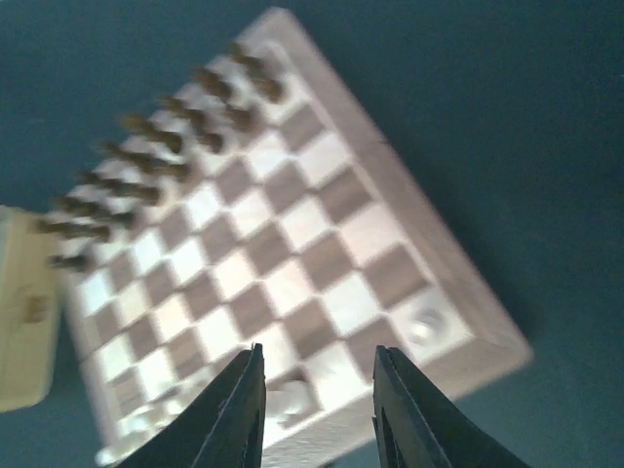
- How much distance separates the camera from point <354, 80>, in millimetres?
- 275 millimetres
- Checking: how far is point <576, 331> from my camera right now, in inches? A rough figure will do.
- 8 inches
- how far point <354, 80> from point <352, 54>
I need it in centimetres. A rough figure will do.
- 2 centimetres
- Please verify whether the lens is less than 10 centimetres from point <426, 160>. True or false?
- false
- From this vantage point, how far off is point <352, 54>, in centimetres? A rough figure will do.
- 28 centimetres
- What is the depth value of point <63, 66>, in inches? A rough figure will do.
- 17 inches
